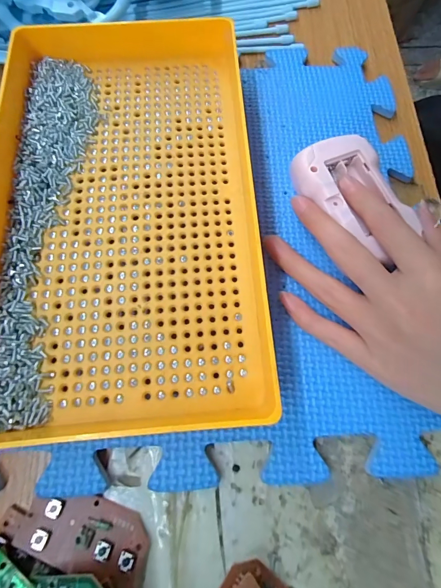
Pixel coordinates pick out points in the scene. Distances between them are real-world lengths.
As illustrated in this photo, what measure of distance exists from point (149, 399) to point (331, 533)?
0.11m

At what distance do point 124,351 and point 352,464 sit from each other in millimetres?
134

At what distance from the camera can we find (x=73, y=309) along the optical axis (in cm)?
19.6

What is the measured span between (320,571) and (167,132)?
9.93 inches

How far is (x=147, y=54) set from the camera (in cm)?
22.4

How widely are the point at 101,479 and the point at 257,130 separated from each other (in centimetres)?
22.5

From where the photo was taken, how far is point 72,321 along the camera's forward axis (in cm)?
19.5

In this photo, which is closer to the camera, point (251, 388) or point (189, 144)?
point (251, 388)

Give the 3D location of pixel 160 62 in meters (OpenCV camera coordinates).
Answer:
(-0.046, -0.174, 0.230)

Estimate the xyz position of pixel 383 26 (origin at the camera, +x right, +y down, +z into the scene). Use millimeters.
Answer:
(142, -234, 258)

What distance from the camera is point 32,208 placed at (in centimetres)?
20.2

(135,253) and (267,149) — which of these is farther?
(267,149)

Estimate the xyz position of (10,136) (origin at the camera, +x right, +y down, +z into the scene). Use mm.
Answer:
(-132, -100, 203)

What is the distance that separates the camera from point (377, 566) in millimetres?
195

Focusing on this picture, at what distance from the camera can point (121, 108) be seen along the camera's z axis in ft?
0.72

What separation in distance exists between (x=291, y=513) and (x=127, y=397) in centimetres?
10.1

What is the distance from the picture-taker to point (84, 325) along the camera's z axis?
0.20 meters

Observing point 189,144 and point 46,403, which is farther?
point 189,144

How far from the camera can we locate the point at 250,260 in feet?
0.66

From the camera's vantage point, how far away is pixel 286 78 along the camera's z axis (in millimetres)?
237

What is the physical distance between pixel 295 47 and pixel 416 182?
14.3cm
